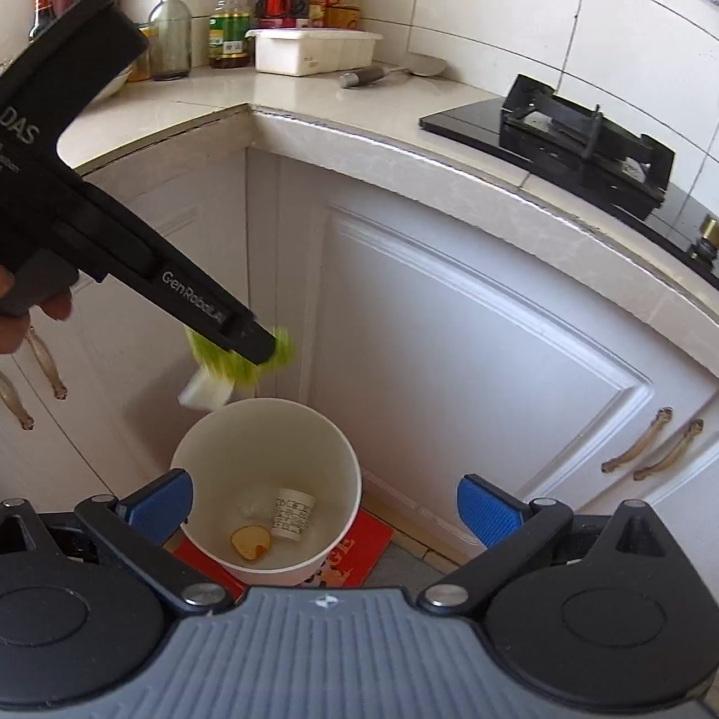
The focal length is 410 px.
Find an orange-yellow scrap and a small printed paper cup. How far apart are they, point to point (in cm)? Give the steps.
Orange-yellow scrap: pixel (250, 542), depth ~ 64.7 cm
Small printed paper cup: pixel (293, 514), depth ~ 67.7 cm
Offset across the image ~ 8.4 cm
Depth offset = 67.7 - 64.7 = 3.0 cm
Straight-line distance = sqrt(offset across the image**2 + depth offset**2) = sqrt(8.4**2 + 3.0**2) = 8.9 cm
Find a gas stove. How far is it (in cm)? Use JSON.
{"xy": [588, 138], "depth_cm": 37.0}
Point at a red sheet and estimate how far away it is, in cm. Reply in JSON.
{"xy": [368, 547], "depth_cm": 73.0}
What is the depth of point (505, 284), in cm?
39.7
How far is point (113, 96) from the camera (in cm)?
41.9
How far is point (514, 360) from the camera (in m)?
0.452
